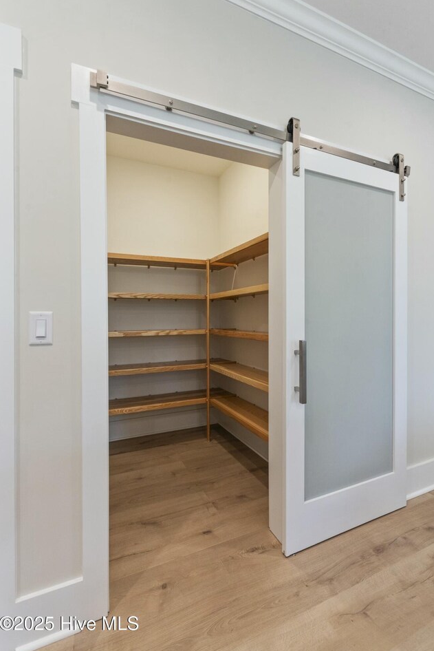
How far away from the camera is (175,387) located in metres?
3.12

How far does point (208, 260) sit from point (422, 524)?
2.51 meters

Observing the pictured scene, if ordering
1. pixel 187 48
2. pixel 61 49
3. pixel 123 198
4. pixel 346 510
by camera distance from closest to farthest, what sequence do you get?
pixel 61 49 → pixel 187 48 → pixel 346 510 → pixel 123 198

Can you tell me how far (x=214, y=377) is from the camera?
132 inches

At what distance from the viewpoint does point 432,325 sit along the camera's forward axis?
2023 mm

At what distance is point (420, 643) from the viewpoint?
1052 millimetres

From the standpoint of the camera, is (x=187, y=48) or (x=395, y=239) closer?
(x=187, y=48)

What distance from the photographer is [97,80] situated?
1.06 metres

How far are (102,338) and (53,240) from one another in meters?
0.41

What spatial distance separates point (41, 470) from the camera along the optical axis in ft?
3.50

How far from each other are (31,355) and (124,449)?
193 centimetres

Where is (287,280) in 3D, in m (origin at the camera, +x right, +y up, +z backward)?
(0.35, 0.22, -1.40)

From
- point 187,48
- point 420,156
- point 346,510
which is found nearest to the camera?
point 187,48

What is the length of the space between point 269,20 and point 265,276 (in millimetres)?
1501

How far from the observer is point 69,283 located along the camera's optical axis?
1.09 meters

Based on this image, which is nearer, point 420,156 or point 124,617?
point 124,617

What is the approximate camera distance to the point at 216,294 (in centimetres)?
276

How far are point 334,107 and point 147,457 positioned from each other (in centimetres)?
286

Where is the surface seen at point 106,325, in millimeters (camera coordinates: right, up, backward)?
(-441, 2, -1137)

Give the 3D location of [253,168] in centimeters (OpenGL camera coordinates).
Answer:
(33, 142, -258)

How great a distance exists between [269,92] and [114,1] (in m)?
0.74

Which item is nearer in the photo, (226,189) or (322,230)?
(322,230)

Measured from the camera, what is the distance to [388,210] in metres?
1.69
